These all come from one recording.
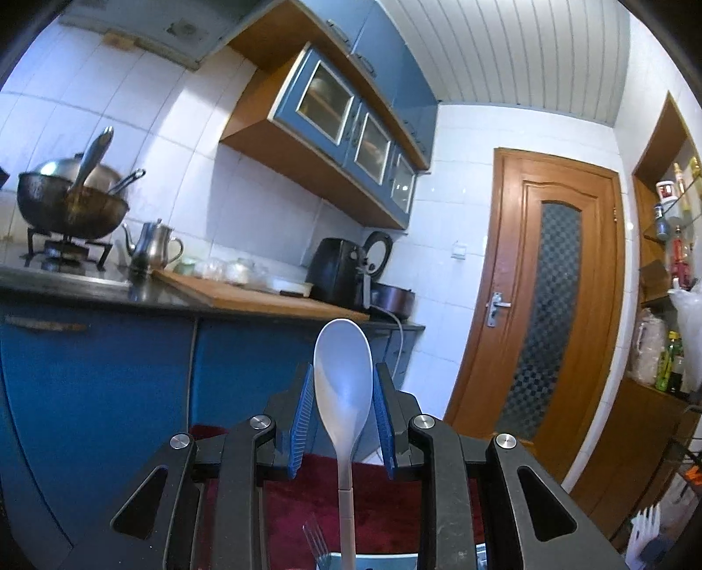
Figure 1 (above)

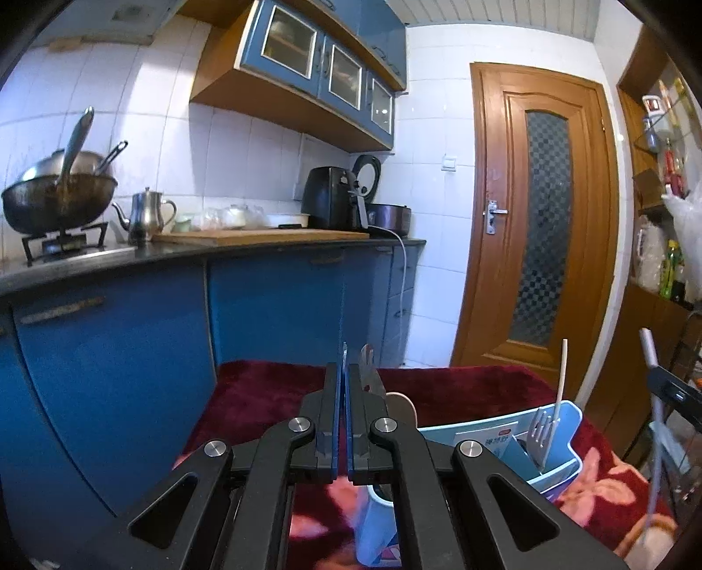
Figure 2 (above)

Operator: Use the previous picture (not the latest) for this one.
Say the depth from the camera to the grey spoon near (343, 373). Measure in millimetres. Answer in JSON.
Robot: {"result_mm": 121}
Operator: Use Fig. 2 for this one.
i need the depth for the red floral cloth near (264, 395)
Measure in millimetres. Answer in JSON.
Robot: {"result_mm": 354}
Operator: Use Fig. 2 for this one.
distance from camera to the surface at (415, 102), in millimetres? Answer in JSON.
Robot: {"result_mm": 1263}
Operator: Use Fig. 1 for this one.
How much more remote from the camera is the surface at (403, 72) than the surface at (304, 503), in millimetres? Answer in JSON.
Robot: {"result_mm": 762}
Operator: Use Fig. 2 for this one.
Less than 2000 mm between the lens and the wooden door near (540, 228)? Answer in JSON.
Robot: {"result": true}
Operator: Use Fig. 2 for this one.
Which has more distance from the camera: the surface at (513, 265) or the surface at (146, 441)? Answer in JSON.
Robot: {"result": "surface at (513, 265)"}
